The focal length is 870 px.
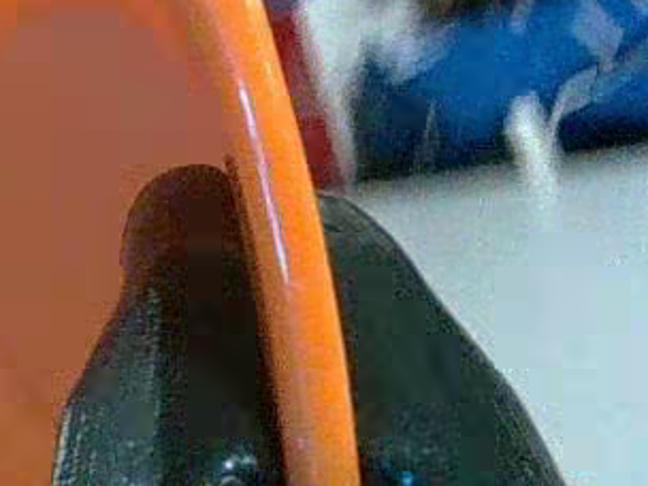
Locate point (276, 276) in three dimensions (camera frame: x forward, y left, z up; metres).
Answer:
(0.058, 0.003, -0.002)

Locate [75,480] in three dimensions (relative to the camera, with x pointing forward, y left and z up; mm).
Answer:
(56, 16, -15)

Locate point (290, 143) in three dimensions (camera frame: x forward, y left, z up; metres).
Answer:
(0.059, 0.002, 0.007)

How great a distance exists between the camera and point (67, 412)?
0.201 ft

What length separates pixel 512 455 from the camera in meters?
0.062

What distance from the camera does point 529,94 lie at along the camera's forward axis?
767mm

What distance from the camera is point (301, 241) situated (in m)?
0.059

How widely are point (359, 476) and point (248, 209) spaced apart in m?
0.019

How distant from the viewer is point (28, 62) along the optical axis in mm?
127

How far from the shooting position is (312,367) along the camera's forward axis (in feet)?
0.191

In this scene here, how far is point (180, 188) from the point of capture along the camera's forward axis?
8.1cm

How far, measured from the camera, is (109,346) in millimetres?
64

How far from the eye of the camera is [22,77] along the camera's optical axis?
5.06 inches
